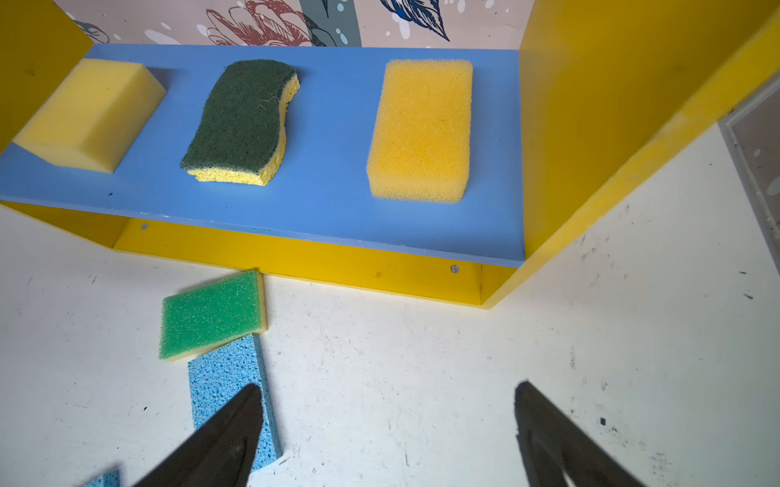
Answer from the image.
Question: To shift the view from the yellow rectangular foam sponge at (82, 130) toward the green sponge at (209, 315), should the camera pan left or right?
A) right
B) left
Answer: A

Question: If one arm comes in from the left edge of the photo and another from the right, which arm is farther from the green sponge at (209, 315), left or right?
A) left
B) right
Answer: B

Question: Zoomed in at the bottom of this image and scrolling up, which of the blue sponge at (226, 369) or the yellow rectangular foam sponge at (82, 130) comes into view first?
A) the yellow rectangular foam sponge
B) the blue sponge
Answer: B

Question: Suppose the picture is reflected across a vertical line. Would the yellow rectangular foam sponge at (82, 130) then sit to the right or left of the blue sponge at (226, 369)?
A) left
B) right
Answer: B

